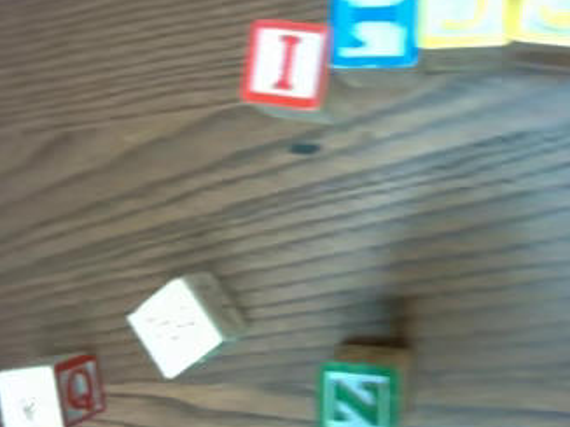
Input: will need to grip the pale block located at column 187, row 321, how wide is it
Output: 3.9 centimetres
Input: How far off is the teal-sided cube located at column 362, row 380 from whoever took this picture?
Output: 20.4 centimetres
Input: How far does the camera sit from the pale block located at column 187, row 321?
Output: 22.1 centimetres
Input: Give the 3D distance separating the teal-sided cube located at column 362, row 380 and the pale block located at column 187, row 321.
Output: 7.2 centimetres
